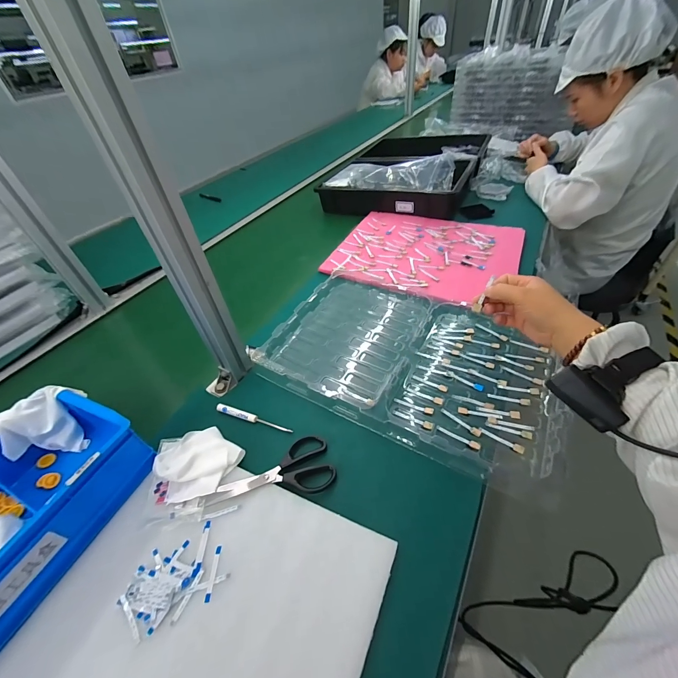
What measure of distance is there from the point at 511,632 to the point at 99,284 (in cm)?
130.4

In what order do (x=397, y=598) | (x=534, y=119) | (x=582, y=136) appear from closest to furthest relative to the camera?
(x=397, y=598) → (x=582, y=136) → (x=534, y=119)

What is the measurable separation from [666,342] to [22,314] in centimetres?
228.5

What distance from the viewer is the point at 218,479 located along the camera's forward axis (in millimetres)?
422

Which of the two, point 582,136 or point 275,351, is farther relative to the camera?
point 582,136

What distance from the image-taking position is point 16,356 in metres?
0.682

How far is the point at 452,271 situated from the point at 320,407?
43.6 cm

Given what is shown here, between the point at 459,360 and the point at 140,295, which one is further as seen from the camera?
the point at 140,295

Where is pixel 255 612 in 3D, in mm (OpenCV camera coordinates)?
(-86, 281, 327)

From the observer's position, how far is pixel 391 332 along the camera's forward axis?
0.601 m

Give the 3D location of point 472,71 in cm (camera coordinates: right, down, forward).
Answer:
(54.5, -108.7, 127.4)

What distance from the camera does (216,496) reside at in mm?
402

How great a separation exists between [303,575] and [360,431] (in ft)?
0.590

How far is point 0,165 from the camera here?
52.2 centimetres

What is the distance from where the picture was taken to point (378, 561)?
350 mm

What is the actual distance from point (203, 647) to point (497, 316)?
520mm

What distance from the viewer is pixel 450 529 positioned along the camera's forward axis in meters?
0.370

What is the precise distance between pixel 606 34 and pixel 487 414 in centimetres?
101.4

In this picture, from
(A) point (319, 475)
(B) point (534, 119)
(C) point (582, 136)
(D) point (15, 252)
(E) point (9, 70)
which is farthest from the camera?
(B) point (534, 119)

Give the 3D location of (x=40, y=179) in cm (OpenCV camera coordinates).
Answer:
(-54.4, -29.1, 57.4)

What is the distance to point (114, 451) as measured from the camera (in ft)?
1.296

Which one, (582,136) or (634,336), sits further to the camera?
(582,136)

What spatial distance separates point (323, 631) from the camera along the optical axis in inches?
12.49
